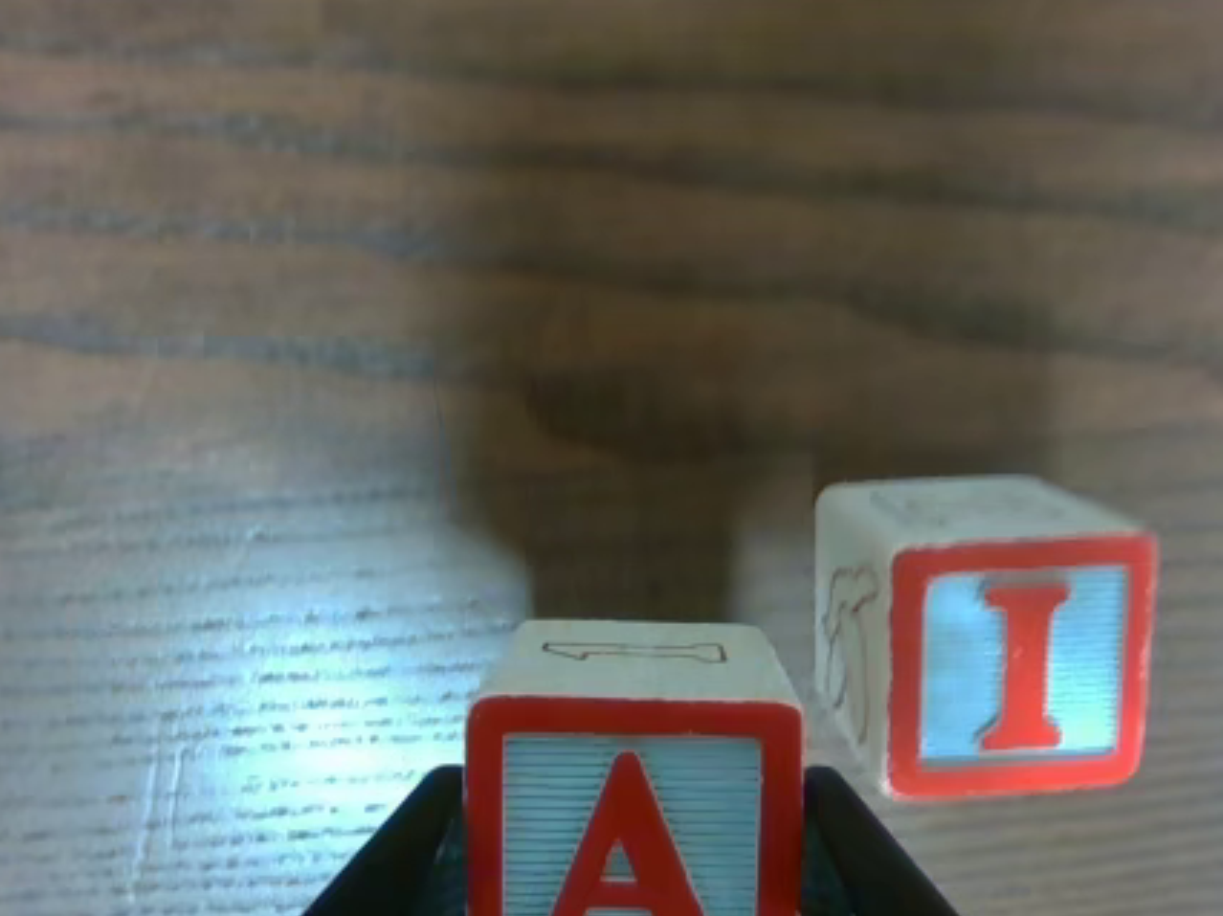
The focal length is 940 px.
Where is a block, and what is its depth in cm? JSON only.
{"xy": [633, 730], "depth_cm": 8.6}
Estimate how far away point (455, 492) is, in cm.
12.5
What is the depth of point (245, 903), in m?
0.136
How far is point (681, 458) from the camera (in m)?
0.126
